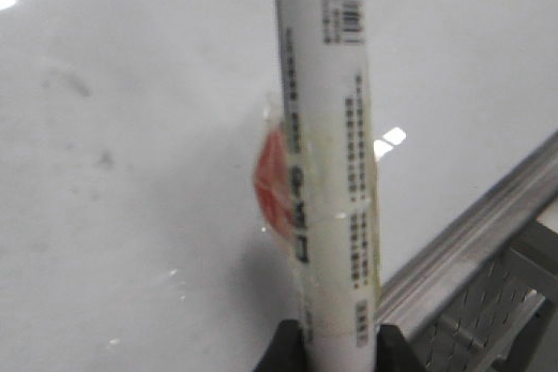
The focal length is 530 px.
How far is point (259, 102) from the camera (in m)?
0.154
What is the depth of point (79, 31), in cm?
13.2
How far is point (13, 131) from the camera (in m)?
0.123
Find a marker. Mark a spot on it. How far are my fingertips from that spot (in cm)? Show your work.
Where the fingertips would meet: at (338, 362), depth ≈ 11.6 cm
Marker: at (331, 161), depth ≈ 9.0 cm
Forward = object depth − fingertip depth = 9.0 − 11.6 = -2.6 cm
Right of the fingertips ≈ -0.1 cm
Down from the fingertips ≈ -4.2 cm
Total distance = √(forward² + right² + down²) = √((-2.6)² + (-0.1)² + (-4.2)²) = 4.9 cm
